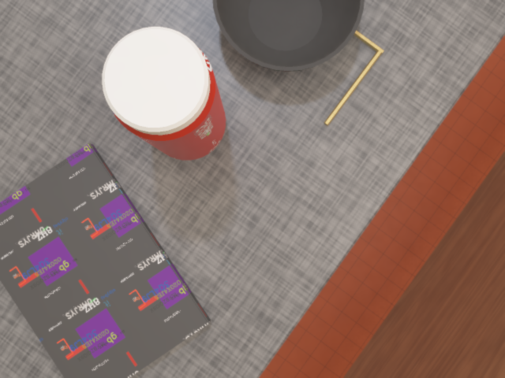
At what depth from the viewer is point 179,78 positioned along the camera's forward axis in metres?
0.276

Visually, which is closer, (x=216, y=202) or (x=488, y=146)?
(x=216, y=202)

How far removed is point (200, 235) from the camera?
1.365 ft

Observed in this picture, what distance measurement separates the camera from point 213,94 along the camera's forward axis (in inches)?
11.60

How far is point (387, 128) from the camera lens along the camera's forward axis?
0.420m

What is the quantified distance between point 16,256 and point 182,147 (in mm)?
177

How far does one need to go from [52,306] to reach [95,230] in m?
0.069

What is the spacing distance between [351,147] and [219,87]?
0.390ft

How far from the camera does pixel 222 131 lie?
401 mm

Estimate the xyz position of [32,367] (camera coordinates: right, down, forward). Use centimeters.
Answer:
(-17.7, 14.4, 41.2)

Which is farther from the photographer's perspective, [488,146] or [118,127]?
[488,146]

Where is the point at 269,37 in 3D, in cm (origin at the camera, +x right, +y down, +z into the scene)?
(1.4, -12.4, 41.8)

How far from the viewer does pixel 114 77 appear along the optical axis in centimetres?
27.6

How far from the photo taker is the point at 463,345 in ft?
2.448

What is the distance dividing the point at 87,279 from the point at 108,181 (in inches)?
3.13

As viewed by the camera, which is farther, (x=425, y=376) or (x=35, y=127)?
(x=425, y=376)

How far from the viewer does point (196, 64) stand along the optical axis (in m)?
0.276
